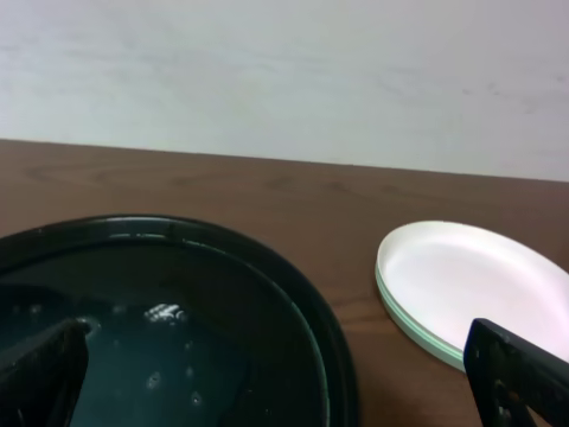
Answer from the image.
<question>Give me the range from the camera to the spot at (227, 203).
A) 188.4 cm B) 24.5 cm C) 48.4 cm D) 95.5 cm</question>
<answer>C</answer>
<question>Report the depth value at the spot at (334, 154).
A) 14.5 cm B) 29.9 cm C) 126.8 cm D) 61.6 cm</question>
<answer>D</answer>
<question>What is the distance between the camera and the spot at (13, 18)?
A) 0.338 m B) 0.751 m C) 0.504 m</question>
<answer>C</answer>
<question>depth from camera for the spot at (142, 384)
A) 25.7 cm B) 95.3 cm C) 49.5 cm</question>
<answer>A</answer>
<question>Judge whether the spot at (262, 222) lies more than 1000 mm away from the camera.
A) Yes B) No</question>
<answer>B</answer>
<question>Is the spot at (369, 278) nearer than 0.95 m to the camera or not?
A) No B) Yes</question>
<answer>B</answer>
